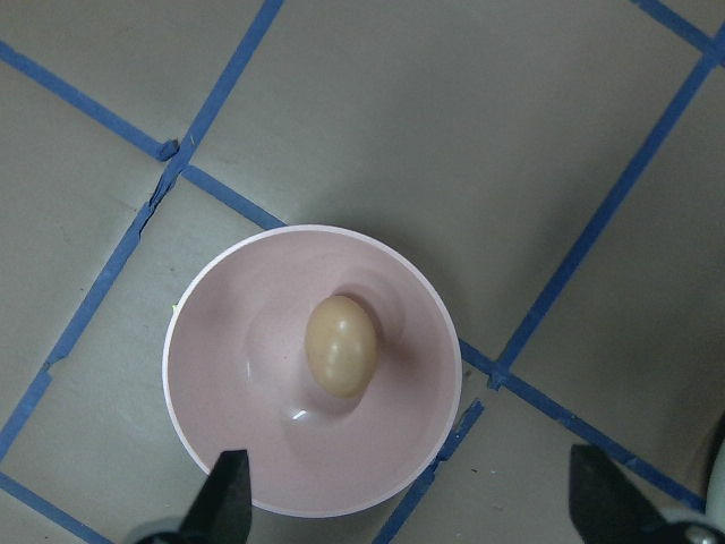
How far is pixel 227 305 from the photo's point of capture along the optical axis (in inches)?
11.84

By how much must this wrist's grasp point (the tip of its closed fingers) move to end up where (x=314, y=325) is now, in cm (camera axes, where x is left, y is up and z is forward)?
(4.2, 2.7, 14.1)

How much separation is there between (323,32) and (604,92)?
174 mm

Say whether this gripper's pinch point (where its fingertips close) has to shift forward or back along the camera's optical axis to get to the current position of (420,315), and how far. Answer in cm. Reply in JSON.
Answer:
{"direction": "forward", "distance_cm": 12.3}

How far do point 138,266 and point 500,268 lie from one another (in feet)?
0.742

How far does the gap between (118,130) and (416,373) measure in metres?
0.232

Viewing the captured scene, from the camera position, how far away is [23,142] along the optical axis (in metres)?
0.321

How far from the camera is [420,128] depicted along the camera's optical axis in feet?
1.049

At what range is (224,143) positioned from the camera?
32.1cm

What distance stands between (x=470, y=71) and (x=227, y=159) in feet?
0.516

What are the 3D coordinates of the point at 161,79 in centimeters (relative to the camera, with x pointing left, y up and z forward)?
(12.5, 11.6, 31.7)

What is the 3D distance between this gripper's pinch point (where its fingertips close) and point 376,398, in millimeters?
160

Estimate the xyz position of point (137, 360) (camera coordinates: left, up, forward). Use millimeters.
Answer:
(146, -57, 334)

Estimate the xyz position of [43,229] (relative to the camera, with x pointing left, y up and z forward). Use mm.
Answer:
(202, 26, 326)

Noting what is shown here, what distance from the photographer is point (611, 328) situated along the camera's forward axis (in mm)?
331

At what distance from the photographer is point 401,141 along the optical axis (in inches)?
12.62

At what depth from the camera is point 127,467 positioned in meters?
0.340

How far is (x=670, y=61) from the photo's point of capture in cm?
31.5

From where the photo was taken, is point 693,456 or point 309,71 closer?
point 309,71

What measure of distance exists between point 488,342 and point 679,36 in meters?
0.218

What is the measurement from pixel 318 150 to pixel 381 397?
155 millimetres

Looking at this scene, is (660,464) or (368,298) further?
(660,464)

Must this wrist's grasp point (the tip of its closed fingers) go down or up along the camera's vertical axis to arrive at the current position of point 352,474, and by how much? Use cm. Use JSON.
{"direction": "down", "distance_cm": 5.5}

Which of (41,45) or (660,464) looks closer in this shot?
(41,45)

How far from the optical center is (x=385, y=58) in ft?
1.037
